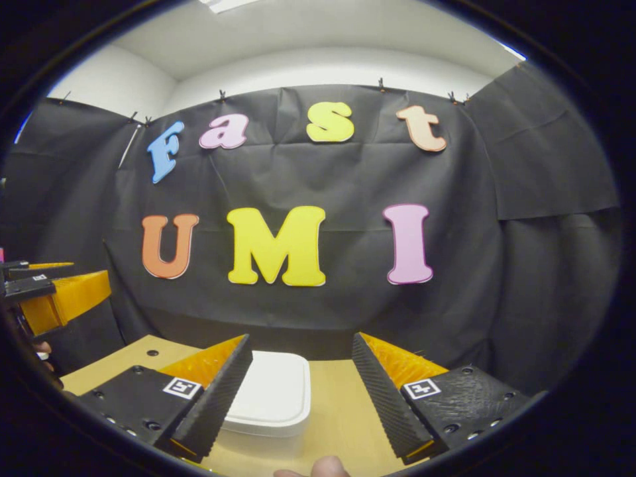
**Question:** I want to know how far the point at (342,320) is from the camera.
**Answer:** 0.670 metres.

**Question:** Does the point at (387,165) sit beyond the 0.3 metres mark from the camera? Write 1 for yes and 0 for no.
**Answer:** 1

**Question:** What's the depth to the point at (150,131)?
**Answer:** 0.736 metres.

**Question:** I'd like to know the distance between the point at (150,131) and the point at (387,165).
**Answer:** 1.238 metres.

**Question:** What's the depth to the point at (439,249)?
**Answer:** 0.652 metres.

**Question:** what depth is the point at (344,289) at
**Answer:** 0.677 metres.

